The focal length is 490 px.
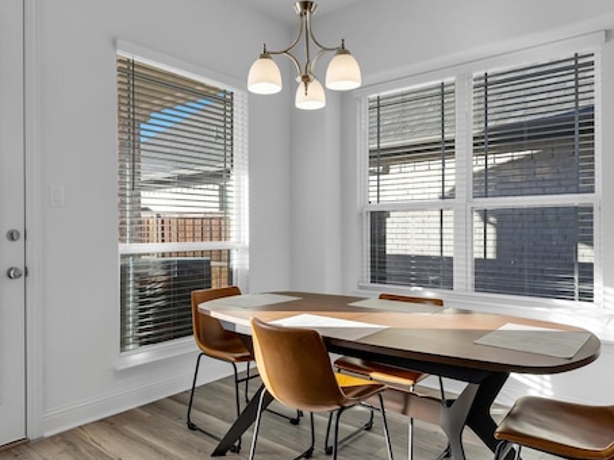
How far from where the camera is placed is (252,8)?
4012 millimetres

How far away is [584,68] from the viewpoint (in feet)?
10.5

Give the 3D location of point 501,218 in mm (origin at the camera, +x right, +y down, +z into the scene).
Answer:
(1366, -80, 3541)

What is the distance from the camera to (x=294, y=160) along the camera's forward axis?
4345mm

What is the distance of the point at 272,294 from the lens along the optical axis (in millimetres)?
3048

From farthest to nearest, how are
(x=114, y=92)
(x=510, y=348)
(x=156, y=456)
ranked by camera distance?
(x=114, y=92) → (x=156, y=456) → (x=510, y=348)

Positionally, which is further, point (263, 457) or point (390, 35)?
point (390, 35)

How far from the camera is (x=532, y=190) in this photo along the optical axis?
3.38 metres

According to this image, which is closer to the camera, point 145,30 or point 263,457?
point 263,457

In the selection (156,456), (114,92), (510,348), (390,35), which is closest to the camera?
(510,348)

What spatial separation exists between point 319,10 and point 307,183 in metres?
1.45

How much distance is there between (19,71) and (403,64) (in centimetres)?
258

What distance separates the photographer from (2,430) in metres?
2.49

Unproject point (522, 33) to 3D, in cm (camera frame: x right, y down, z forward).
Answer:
(137, -125, 321)

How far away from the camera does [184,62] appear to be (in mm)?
3441

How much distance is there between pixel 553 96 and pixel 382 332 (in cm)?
223

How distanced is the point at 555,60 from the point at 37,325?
3575mm

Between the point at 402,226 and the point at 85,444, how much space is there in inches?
107

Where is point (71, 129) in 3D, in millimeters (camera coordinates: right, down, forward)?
(-1389, -592, 2804)

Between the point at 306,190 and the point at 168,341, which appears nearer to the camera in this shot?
the point at 168,341

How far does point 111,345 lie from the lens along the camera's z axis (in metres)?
3.03

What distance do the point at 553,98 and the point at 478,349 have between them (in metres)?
2.24

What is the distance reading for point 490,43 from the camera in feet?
10.9
